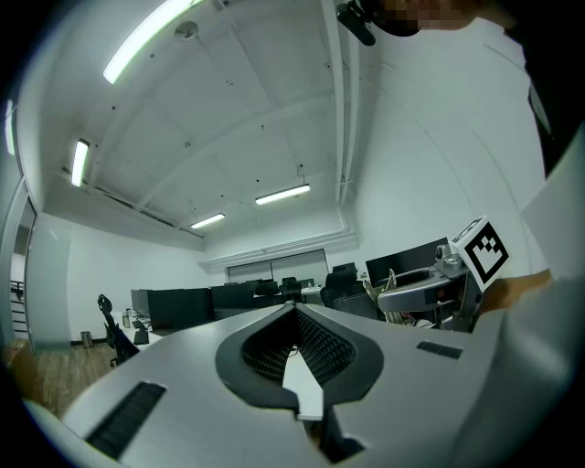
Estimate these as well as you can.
* **camera-to-point <353, 117> distance:** 1.29 metres.
* **point <247, 239>–point <247, 294> distance:** 3.29 metres.
* **point <247, 294> depth value:** 1.25 metres.
* **depth to point <247, 239>:** 4.35 metres.
* **point <368, 212> camera range:** 2.57 metres.
* **point <381, 171> distance from viewpoint:** 1.68 metres.
* **front-most of point <309, 141>, point <239, 129>:** Point <239, 129>.
